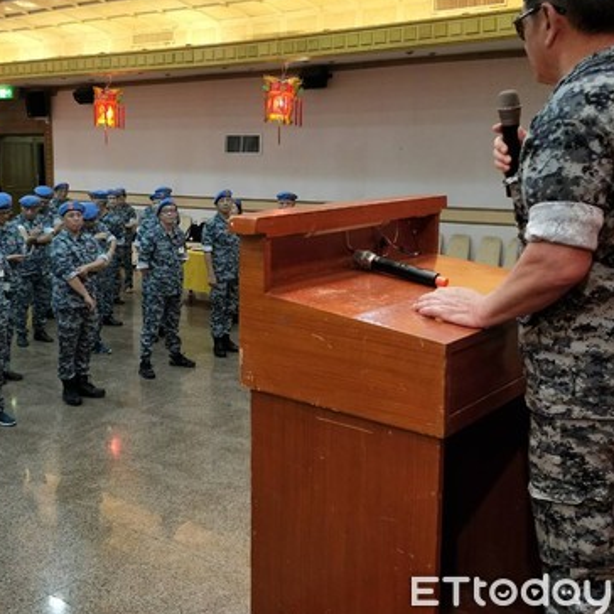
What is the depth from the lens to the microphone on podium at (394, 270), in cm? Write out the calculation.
Opposite edges: (353, 255), (446, 285)
Real size across the view ≈ 23.8 cm
Size in pixels = sqrt((446 - 353)^2 + (285 - 255)^2) = 98 px
Focal length ≈ 690 px
Distance = focal length * real size / size in pixels = 690 * 23.8 / 98 = 167.6 cm
